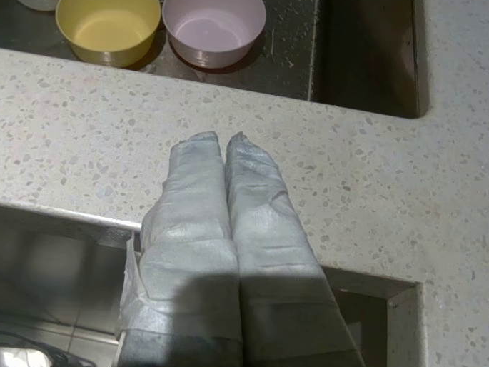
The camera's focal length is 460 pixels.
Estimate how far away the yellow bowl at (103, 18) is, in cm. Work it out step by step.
True size ≈ 10.9 cm
Endpoints: (56, 10), (156, 27)
Size in the image = sqrt((156 - 56)^2 + (27 - 10)^2) = 101 px
Depth = focal length * true size / size in the image = 460 * 10.9 / 101 = 49.6 cm
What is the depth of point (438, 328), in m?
0.20
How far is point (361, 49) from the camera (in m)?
0.39
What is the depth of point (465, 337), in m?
0.19
